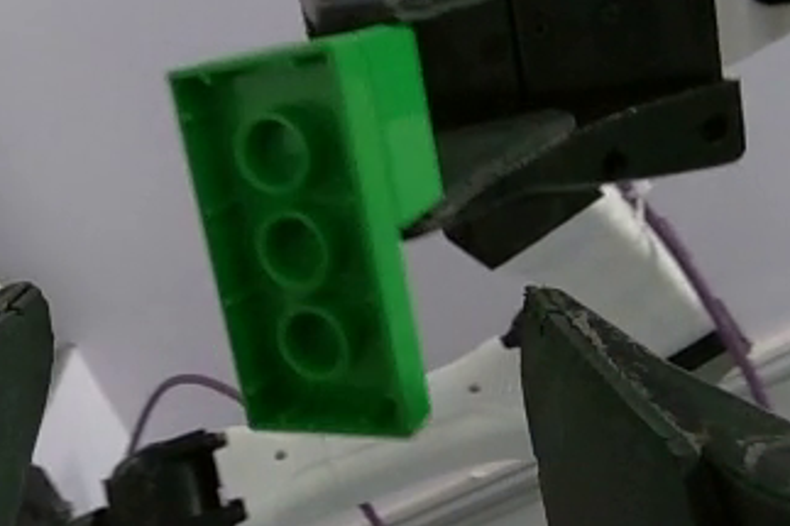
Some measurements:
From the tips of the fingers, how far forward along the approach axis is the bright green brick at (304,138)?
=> About 2.0 centimeters.
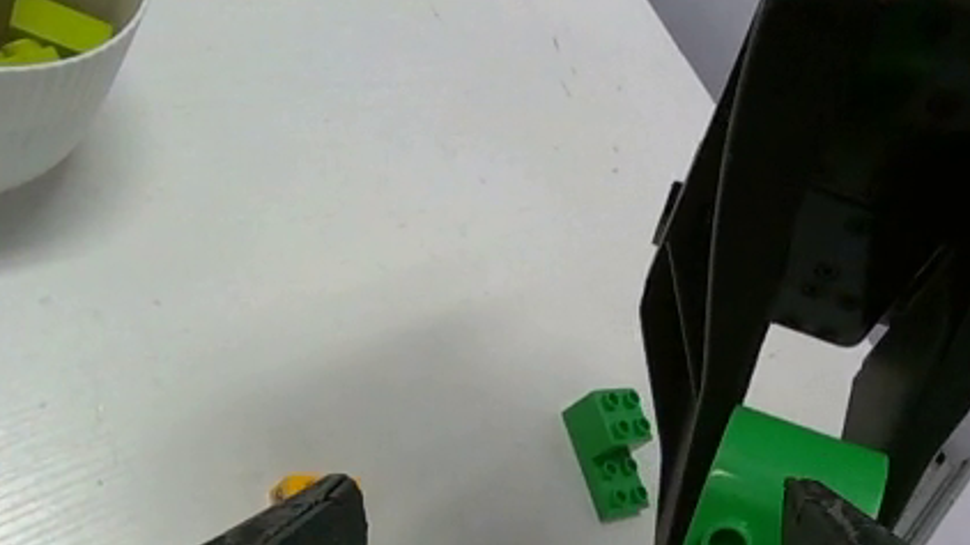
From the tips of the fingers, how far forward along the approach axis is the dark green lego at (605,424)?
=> About 20.9 centimeters.
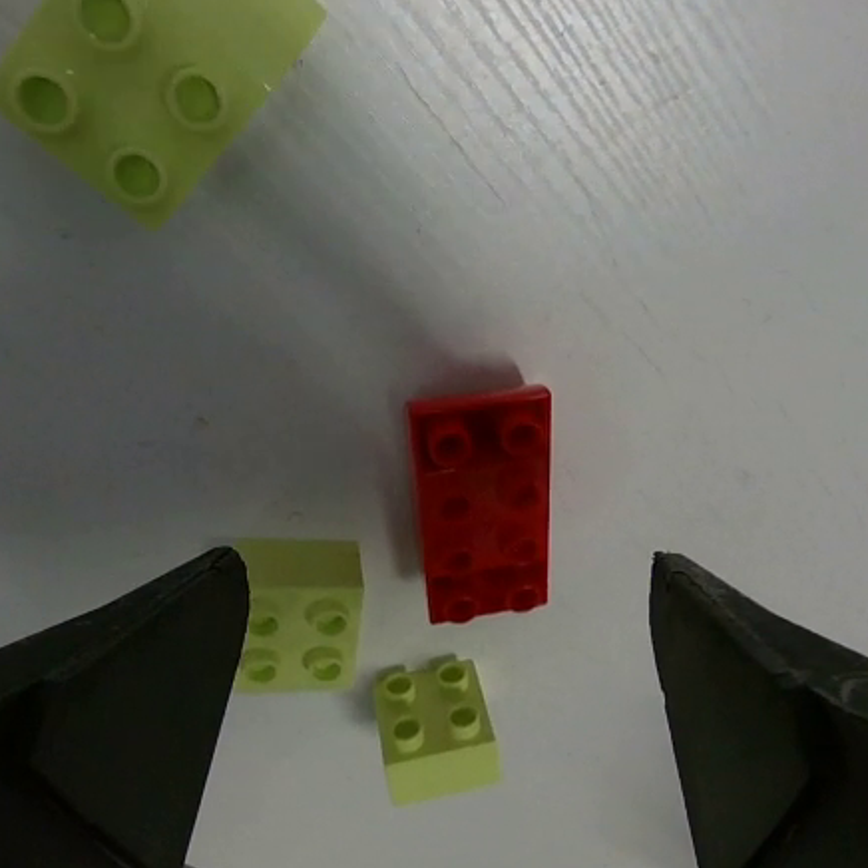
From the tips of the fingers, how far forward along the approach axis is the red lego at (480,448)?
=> About 3.5 centimeters.
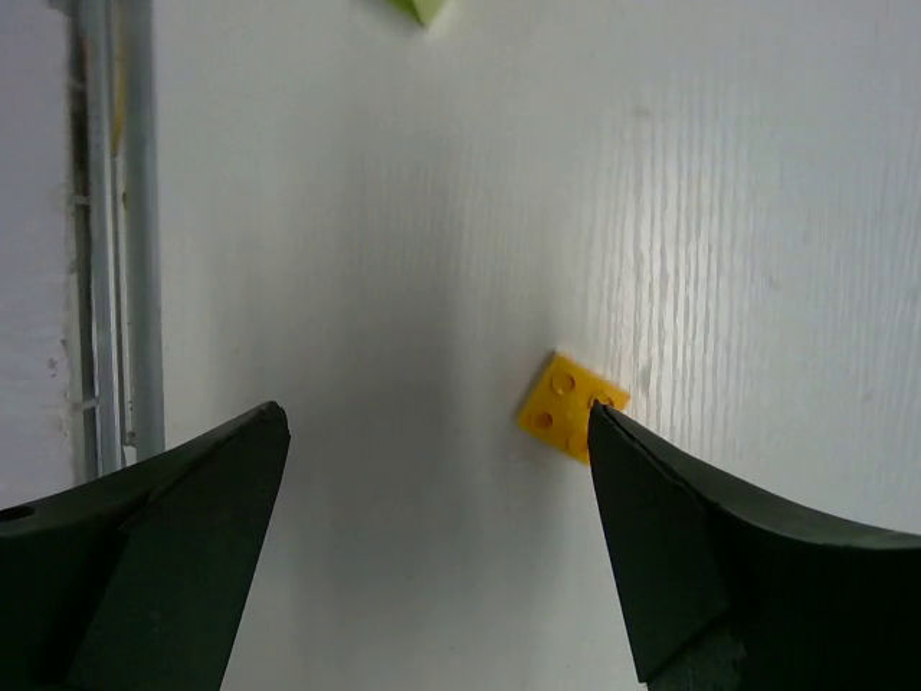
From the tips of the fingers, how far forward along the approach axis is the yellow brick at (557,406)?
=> About 3.6 centimeters.
